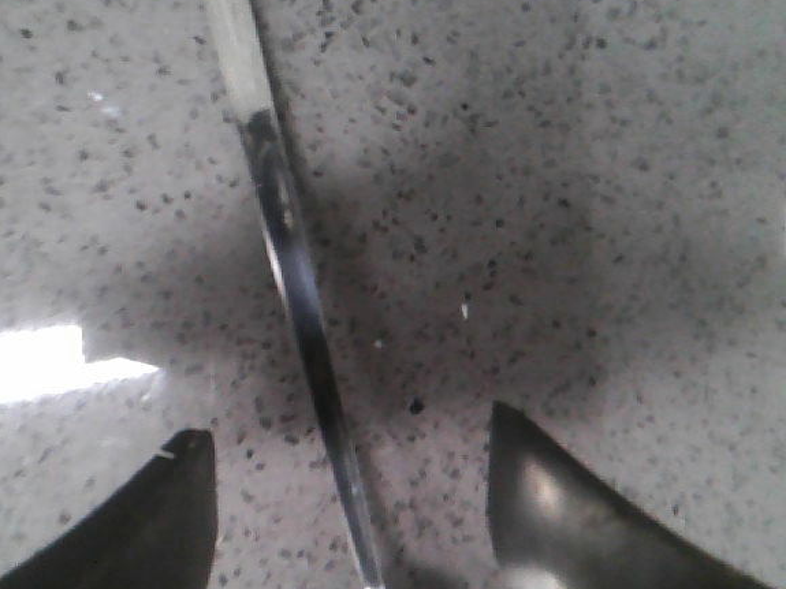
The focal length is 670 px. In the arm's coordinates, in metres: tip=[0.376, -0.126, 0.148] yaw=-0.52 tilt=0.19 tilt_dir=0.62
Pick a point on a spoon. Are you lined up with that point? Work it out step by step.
Spoon: at (228, 19)
Where the gripper would land: (346, 401)
Error right in the picture ≈ -0.022 m
Error up in the picture ≈ 0.082 m
Picture right, in the arm's axes = (cos(yaw), sin(yaw)) = (cos(-0.52), sin(-0.52)) = (0.868, -0.497)
Picture up, in the arm's axes = (-sin(yaw), cos(yaw)) = (0.497, 0.868)
Move = error right × picture right + error up × picture up = -0.022 × (0.868, -0.497) + 0.082 × (0.497, 0.868) = (0.022, 0.082) m
New position = tip + move = (0.376, -0.126) + (0.022, 0.082) = (0.398, -0.044) m
Length of the move = √(0.022² + 0.082²) = 0.085 m
Lined up (within 0.02 m)? 0.085 ≥ 0.02, so no
